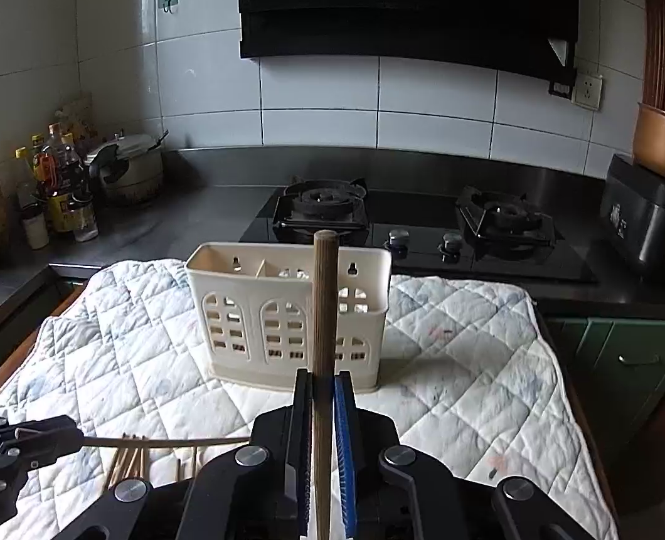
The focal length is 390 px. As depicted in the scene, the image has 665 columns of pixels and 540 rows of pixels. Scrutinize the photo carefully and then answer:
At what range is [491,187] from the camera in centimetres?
104.2

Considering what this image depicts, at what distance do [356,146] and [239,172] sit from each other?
354 mm

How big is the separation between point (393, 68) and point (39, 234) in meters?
1.02

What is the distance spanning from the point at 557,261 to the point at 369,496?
2.685ft

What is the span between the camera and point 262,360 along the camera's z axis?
0.39 m

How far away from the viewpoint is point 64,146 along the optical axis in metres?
0.78

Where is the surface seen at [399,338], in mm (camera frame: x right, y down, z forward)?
(86, 88, 487)

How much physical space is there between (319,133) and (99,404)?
2.989 feet

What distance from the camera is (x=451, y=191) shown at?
106.6 centimetres

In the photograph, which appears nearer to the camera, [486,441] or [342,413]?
[342,413]

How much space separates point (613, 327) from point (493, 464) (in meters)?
0.52

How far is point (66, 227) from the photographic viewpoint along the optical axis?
808mm

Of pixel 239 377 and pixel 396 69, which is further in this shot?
pixel 396 69

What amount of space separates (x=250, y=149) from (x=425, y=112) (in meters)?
0.51

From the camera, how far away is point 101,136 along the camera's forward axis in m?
1.10

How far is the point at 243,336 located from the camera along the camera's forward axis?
38.0cm

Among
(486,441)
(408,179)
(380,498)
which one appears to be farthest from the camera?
(408,179)

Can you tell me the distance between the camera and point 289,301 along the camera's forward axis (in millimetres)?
349

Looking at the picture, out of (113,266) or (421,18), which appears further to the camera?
(421,18)

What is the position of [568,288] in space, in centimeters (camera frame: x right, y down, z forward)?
(45.4, 3.2, 64.4)

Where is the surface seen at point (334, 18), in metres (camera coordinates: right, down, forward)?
(0.010, -0.643, 0.836)

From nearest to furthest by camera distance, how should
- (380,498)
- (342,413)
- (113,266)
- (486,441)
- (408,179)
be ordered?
(380,498) → (342,413) → (486,441) → (113,266) → (408,179)

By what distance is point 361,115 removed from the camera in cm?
102.1
